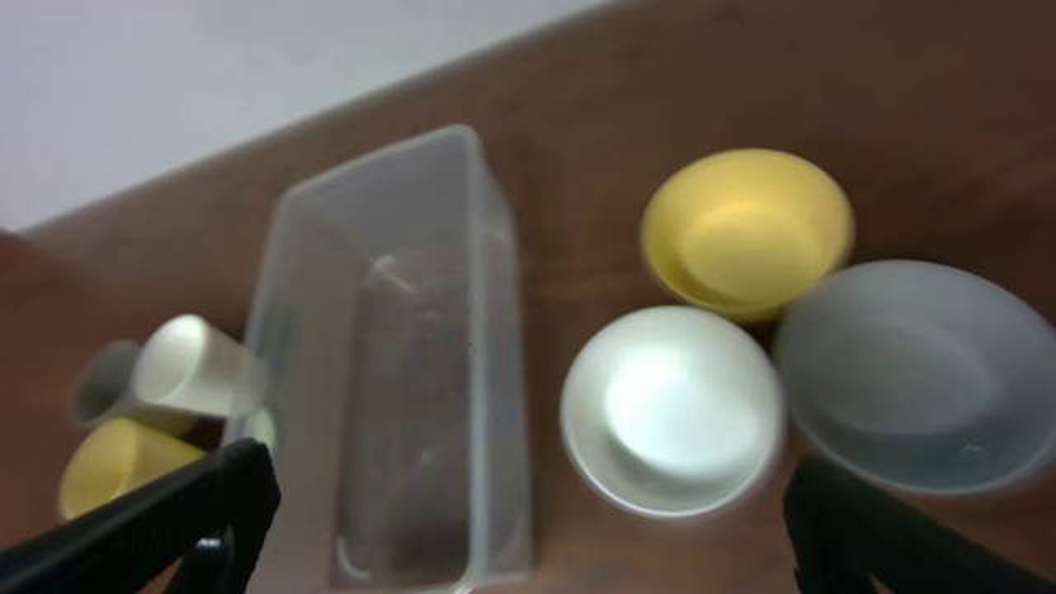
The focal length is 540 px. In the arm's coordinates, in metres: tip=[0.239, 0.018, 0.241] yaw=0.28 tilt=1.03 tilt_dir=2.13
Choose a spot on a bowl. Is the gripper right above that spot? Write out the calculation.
Bowl: at (672, 413)
Spot straight below the gripper: (712, 574)
Error right in the image ≈ -0.009 m
Error up in the image ≈ 0.091 m
Image right, in the arm's axes = (cos(yaw), sin(yaw)) = (cos(0.28), sin(0.28)) = (0.961, 0.276)
Image up, in the arm's axes = (-sin(yaw), cos(yaw)) = (-0.276, 0.961)
Move = error right × image right + error up × image up = -0.009 × (0.961, 0.276) + 0.091 × (-0.276, 0.961) = (-0.034, 0.085) m
Target = tip + move = (0.239, 0.018) + (-0.034, 0.085) = (0.205, 0.103) m
Distance to move = √((-0.034)² + 0.085²) = 0.092 m
Lined up (within 0.02 m)? 0.092 ≥ 0.02, so no
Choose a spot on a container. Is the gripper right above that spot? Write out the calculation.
Container: at (914, 352)
Spot straight below the gripper: (712, 574)
Error right in the image ≈ 0.129 m
Error up in the image ≈ 0.109 m
Image right, in the arm's axes = (cos(yaw), sin(yaw)) = (cos(0.28), sin(0.28)) = (0.961, 0.276)
Image up, in the arm's axes = (-sin(yaw), cos(yaw)) = (-0.276, 0.961)
Move = error right × image right + error up × image up = 0.129 × (0.961, 0.276) + 0.109 × (-0.276, 0.961) = (0.094, 0.140) m
Target = tip + move = (0.239, 0.018) + (0.094, 0.140) = (0.333, 0.158) m
Distance to move = √(0.094² + 0.140²) = 0.169 m
Lined up (within 0.02 m)? 0.169 ≥ 0.02, so no
